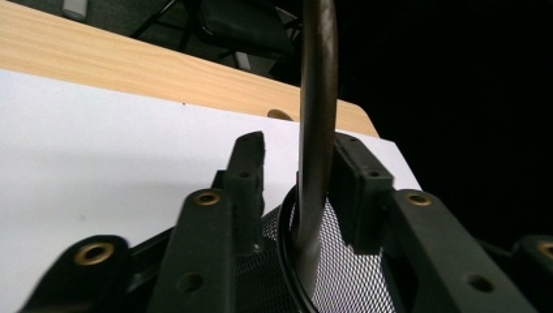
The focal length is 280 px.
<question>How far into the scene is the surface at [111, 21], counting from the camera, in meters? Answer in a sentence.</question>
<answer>In camera coordinates, the surface at [111, 21] has a depth of 1.162 meters.</answer>
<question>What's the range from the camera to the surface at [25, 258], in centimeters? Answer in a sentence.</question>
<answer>The z-distance from the camera to the surface at [25, 258] is 14.8 centimeters.</answer>
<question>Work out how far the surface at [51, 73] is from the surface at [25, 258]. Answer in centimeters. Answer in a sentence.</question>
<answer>distance from the surface at [51, 73] to the surface at [25, 258] is roughly 15.4 centimeters</answer>
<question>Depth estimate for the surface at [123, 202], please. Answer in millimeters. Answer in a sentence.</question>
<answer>From the lens, the surface at [123, 202] is about 191 millimeters away.</answer>
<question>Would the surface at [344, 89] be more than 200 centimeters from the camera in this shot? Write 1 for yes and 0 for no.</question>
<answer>0</answer>
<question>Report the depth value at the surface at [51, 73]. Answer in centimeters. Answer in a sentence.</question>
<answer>The surface at [51, 73] has a depth from the camera of 22.9 centimeters.</answer>
